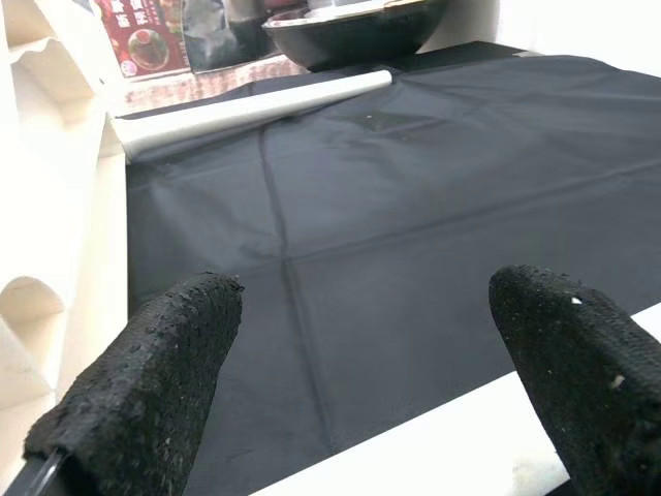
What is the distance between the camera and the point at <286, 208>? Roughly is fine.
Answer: I'd say 14 in.
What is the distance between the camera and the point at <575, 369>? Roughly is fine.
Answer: I'd say 3 in.
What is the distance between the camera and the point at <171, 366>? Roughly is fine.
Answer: I'd say 3 in.
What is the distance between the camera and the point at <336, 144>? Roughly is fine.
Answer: I'd say 17 in.
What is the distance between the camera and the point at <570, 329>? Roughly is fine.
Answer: I'd say 3 in.
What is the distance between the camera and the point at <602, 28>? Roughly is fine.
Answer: I'd say 21 in.
